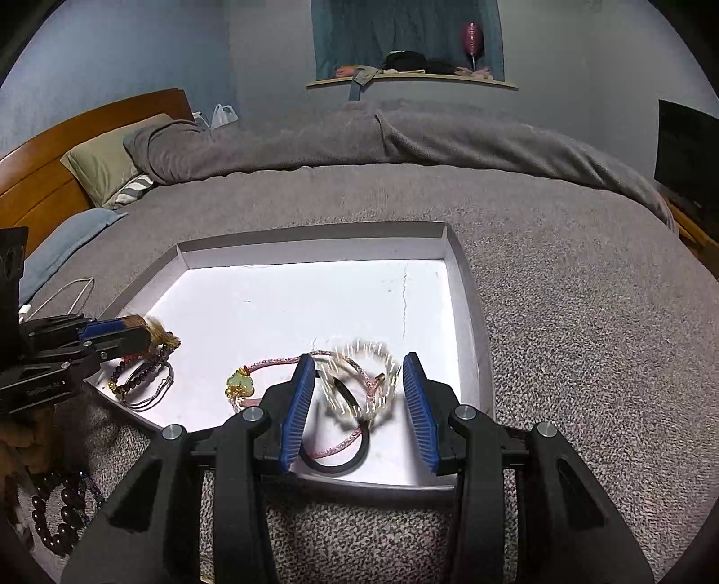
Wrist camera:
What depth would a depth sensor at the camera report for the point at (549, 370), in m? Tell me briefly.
Measured from the camera, the point at (549, 370) is 0.134m away.
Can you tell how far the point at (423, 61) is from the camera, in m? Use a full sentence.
Relative to the camera, the point at (423, 61) sits at a depth of 1.535m.
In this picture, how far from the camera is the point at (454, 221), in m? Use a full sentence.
The camera sees the point at (454, 221) at a depth of 0.306m.
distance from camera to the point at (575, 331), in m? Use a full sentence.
The image puts the point at (575, 331) at a depth of 0.150m.
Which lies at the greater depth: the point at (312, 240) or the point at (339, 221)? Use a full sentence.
Between the point at (312, 240) and the point at (339, 221), the greater distance from the camera belongs to the point at (339, 221).
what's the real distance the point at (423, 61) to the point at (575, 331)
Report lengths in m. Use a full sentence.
In the real scene, the point at (423, 61) and the point at (575, 331) are separated by 2.324m, point to point.
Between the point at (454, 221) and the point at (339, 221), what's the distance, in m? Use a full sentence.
A string stretched from the point at (454, 221) to the point at (339, 221) would measure 0.139m.
